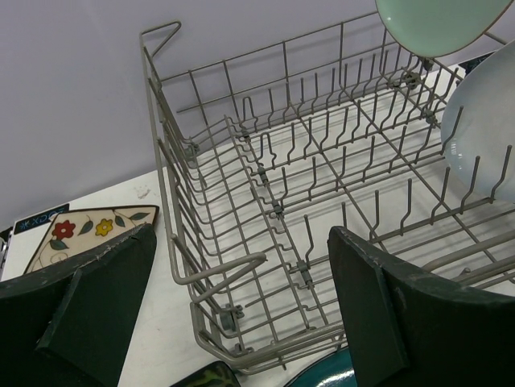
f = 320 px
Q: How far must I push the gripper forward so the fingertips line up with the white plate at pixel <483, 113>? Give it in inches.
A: 11.0in
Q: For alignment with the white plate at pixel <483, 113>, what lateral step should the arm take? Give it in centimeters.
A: 31.9cm to the right
